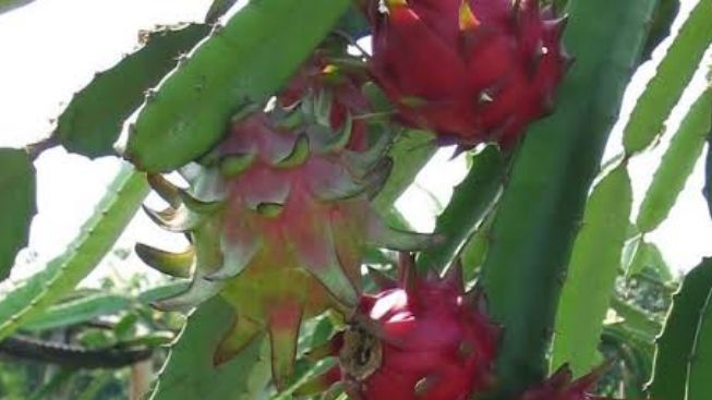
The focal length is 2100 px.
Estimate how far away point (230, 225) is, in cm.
95.4
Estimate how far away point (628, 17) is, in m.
1.21
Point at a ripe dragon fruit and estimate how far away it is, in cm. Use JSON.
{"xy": [280, 211], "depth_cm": 94.6}
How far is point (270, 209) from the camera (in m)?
0.94
